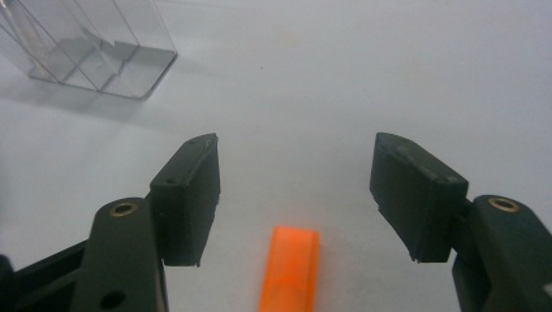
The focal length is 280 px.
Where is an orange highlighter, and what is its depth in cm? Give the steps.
Location: (290, 274)
Edges: (266, 268), (315, 274)
Size in the image = sqrt((315 - 266)^2 + (274 - 268)^2) = 49 px
Physical size ≈ 2.3 cm
Depth = focal length * physical size / size in the image = 280 * 2.3 / 49 = 13.1 cm
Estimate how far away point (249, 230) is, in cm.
16.0
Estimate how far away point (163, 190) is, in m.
0.071
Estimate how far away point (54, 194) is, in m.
0.183
